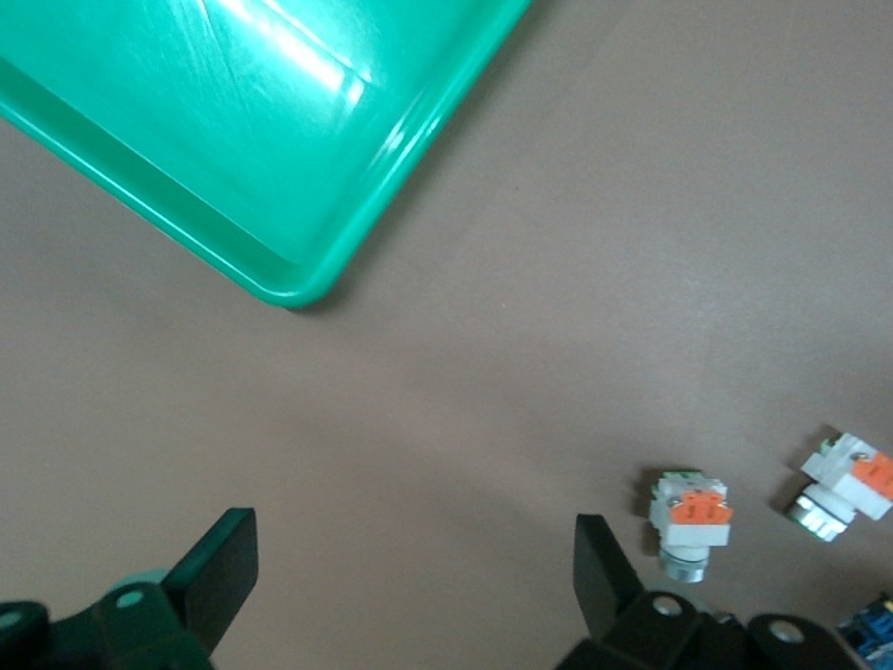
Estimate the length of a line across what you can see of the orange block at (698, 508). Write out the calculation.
Actual size: about 3.5 cm
Opposite edges: (671, 508), (730, 508)
Size in pixels = 730 - 671 = 59 px
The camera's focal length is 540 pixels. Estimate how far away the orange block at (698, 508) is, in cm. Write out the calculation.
Distance = focal length * actual size / size in pixels = 540 * 3.5 / 59 = 32.0 cm
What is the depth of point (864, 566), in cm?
35.6
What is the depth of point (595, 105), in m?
0.292
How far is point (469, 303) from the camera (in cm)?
31.6
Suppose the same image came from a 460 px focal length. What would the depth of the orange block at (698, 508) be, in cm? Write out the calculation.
Distance = focal length * actual size / size in pixels = 460 * 3.5 / 59 = 27.3 cm
